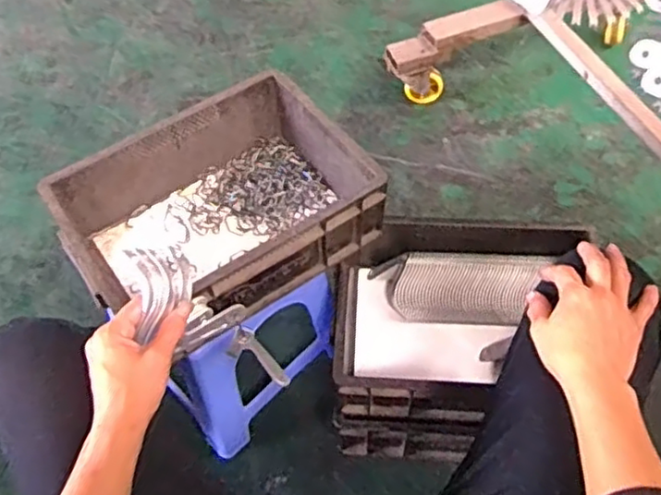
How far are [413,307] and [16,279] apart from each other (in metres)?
0.70

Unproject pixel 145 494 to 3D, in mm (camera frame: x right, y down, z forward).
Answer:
(-265, 354, 961)

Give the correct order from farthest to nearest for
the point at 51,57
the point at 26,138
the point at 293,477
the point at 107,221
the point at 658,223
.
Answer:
1. the point at 51,57
2. the point at 26,138
3. the point at 658,223
4. the point at 293,477
5. the point at 107,221

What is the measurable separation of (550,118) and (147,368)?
1.09 m

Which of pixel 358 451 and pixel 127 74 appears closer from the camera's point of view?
pixel 358 451

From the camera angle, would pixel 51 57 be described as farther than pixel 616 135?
Yes

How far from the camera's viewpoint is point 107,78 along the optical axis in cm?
148.1

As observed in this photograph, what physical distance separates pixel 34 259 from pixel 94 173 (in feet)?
1.46

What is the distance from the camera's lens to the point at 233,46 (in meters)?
1.50

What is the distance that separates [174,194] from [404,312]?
35.8cm

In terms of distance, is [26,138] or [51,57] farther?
[51,57]

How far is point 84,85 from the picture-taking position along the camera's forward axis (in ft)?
4.84

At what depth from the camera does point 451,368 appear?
923 millimetres

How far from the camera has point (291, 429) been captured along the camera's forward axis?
1.00 meters

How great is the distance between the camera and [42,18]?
1.59m

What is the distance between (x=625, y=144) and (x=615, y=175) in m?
0.08

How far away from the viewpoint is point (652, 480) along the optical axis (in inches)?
17.49

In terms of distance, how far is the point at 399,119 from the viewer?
136.2 centimetres

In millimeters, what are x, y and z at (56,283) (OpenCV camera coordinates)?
(-472, 63, 1158)

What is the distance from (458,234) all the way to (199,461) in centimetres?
50.1

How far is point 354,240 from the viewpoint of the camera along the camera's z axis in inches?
33.44

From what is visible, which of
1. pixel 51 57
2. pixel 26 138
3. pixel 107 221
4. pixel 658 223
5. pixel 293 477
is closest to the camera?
pixel 107 221

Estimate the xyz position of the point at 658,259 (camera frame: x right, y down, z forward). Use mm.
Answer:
(578, 20, 1182)
